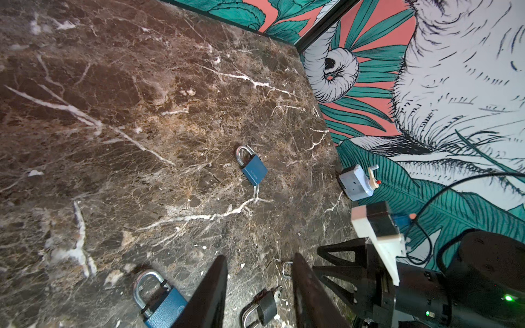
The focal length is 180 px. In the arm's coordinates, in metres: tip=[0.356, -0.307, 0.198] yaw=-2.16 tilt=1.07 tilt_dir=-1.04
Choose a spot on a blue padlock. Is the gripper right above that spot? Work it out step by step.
Blue padlock: at (254, 169)
Where the gripper would land: (160, 258)
Error right in the picture ≈ 0.128 m
Error up in the picture ≈ 0.135 m
Picture right, in the arm's axes = (cos(yaw), sin(yaw)) = (cos(-2.16), sin(-2.16)) = (-0.556, -0.831)
Picture up, in the arm's axes = (-sin(yaw), cos(yaw)) = (0.831, -0.556)
Move = error right · picture right + error up · picture up = 0.128 · (-0.556, -0.831) + 0.135 · (0.831, -0.556) = (0.041, -0.181) m
Goal = tip + move = (0.356, -0.307) + (0.041, -0.181) = (0.397, -0.488) m
Distance to move = √(0.041² + (-0.181)²) = 0.186 m
Lined up (within 0.02 m)? 0.186 ≥ 0.02, so no
